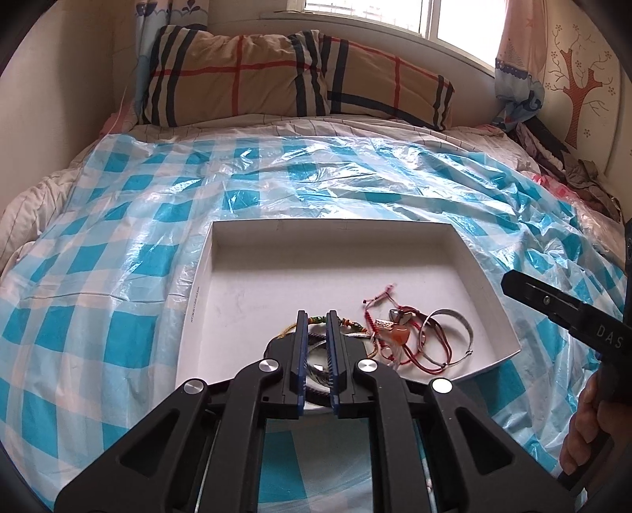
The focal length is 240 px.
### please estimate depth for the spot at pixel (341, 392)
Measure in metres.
0.071 m.

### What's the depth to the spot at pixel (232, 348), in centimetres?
Its depth is about 18.5 cm.

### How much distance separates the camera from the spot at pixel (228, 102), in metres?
Roughly 0.615 m from the viewpoint.

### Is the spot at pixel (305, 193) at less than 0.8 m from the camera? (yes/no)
Yes.

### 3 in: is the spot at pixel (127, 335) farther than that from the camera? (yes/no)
Yes.

